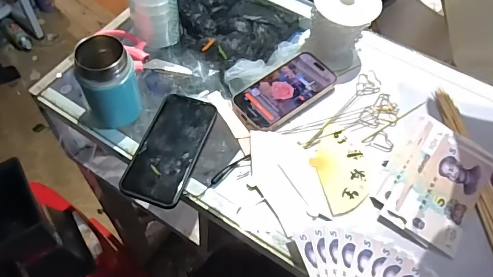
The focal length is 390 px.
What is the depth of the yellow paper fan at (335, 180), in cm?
48.6
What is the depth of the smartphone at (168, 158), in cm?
49.7
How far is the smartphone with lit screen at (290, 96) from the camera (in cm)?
54.4
